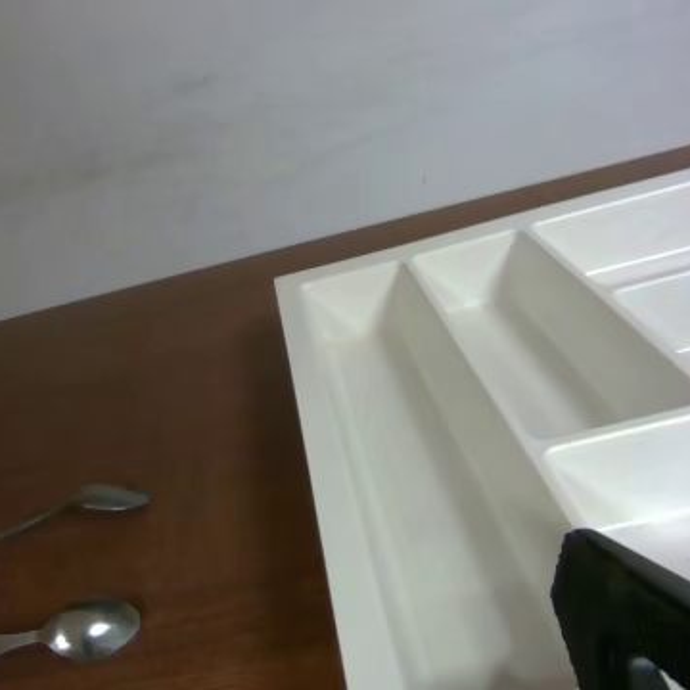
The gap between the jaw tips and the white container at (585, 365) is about 31.9cm.
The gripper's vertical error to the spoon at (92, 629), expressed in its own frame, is 16.7cm down.
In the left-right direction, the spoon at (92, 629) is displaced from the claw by 7.9cm to the left.
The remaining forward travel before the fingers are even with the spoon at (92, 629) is 12.5cm.
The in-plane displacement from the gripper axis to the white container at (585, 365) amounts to 18.3cm to the right and 9.4cm down.
